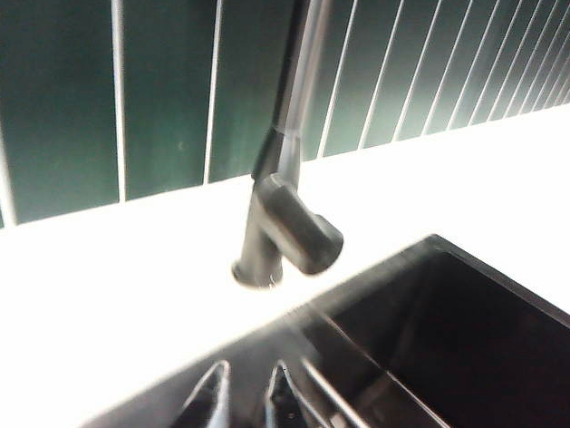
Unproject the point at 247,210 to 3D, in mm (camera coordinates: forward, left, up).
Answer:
(339, 31, 3)

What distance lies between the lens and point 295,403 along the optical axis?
0.081 m

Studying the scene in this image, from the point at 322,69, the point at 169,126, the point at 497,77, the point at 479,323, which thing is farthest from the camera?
the point at 497,77

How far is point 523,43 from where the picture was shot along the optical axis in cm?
69.2

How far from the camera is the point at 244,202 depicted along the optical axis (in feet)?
1.401

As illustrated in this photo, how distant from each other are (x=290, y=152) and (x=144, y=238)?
0.155 meters

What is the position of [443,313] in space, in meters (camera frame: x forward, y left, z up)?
(0.481, -0.186, -0.117)

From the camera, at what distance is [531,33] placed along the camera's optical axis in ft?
2.271

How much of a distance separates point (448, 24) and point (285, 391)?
556mm

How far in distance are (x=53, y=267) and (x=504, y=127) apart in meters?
0.794

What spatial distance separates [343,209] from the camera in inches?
20.45

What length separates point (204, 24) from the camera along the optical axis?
0.307m

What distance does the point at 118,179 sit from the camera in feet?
1.070

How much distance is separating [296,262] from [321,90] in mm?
210

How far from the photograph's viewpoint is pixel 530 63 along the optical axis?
75.7cm

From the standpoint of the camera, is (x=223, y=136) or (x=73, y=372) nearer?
(x=73, y=372)

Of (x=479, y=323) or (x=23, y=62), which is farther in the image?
(x=479, y=323)

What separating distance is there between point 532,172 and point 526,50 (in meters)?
0.213

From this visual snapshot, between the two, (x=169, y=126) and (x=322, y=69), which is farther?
(x=322, y=69)

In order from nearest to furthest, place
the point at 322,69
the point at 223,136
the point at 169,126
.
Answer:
the point at 169,126
the point at 223,136
the point at 322,69

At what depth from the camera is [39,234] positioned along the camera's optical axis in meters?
0.304

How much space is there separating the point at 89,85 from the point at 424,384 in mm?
497

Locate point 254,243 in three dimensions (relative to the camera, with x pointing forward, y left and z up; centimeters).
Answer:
(34.3, 2.6, -2.5)
